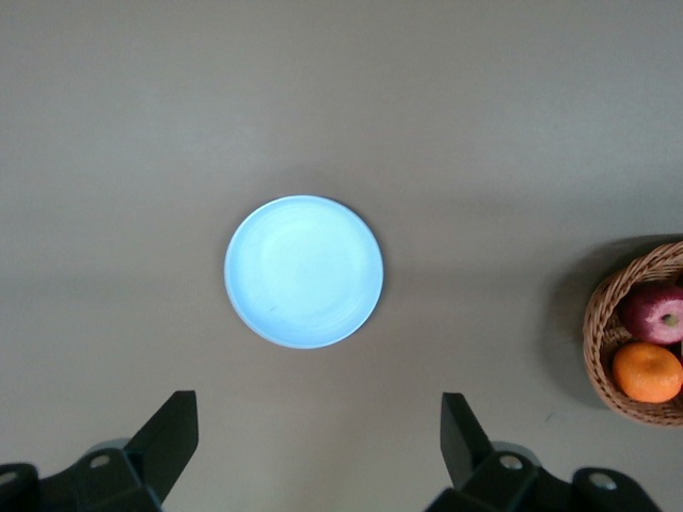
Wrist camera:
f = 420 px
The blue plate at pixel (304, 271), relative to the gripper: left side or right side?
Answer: left
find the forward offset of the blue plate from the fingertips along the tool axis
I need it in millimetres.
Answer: around 381 mm
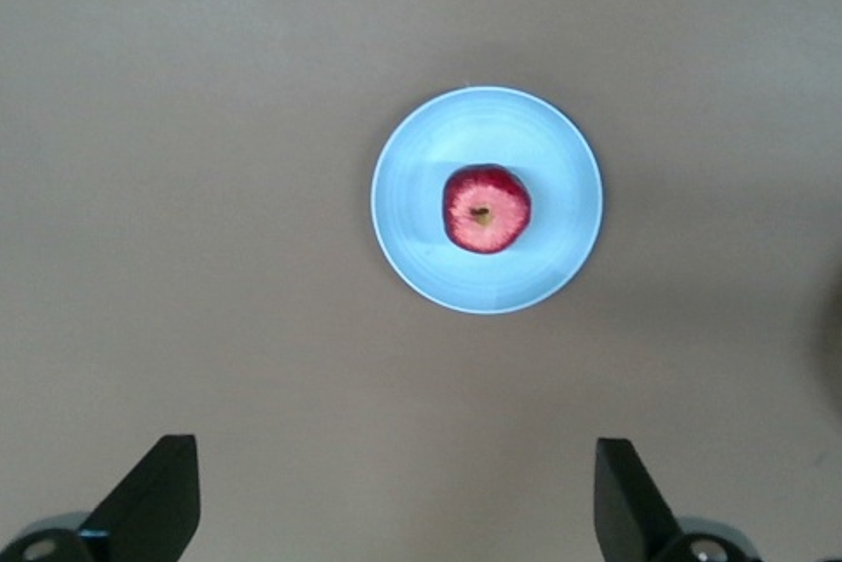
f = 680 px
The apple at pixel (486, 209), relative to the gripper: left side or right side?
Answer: right
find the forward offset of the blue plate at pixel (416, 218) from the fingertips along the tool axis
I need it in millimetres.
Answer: around 448 mm
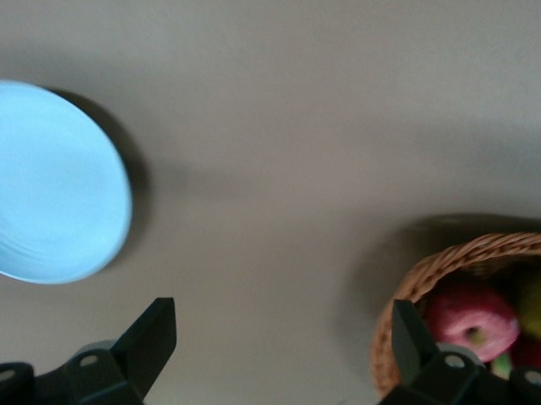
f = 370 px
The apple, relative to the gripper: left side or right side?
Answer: right
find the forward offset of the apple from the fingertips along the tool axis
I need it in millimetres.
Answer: around 130 mm
